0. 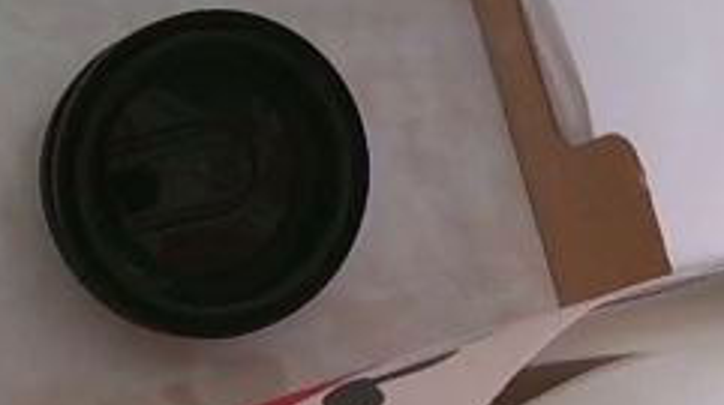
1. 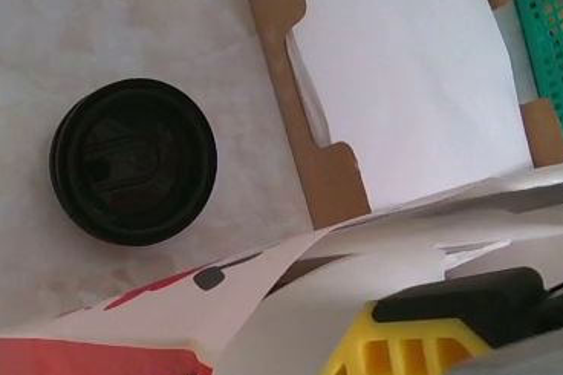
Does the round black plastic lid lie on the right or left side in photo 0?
left
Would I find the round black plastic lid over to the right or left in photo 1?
left
